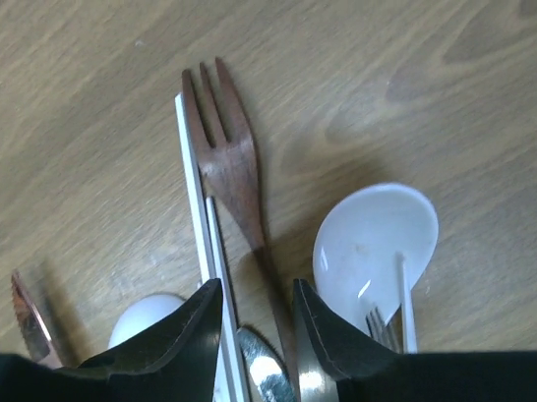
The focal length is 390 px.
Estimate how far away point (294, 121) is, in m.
0.152
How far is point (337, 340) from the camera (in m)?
0.086
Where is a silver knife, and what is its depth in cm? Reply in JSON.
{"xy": [266, 369], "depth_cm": 17.2}
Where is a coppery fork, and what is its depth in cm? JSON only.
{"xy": [224, 149], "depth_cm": 15.8}
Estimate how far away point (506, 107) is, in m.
0.139
